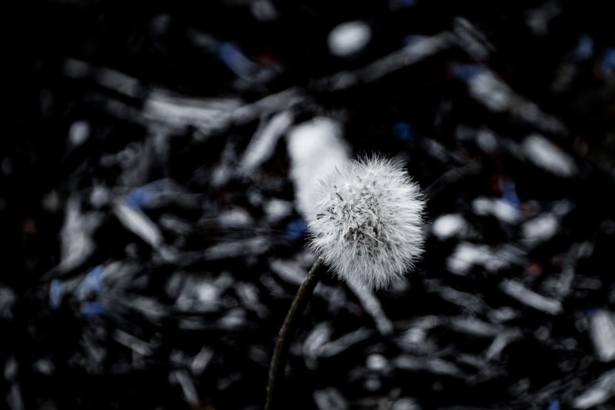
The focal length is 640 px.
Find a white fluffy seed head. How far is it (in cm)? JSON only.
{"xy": [369, 221], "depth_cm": 19.0}
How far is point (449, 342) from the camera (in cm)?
26.9
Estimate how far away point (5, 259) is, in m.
0.276
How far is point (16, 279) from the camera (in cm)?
27.4
